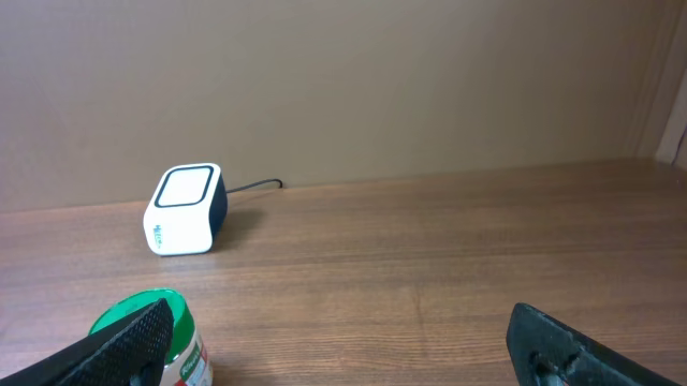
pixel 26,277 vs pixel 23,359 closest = pixel 23,359
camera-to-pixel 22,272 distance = 476 mm
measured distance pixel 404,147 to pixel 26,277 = 587 mm
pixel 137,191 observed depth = 653 mm
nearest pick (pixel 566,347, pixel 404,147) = pixel 566,347
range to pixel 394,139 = 606 mm
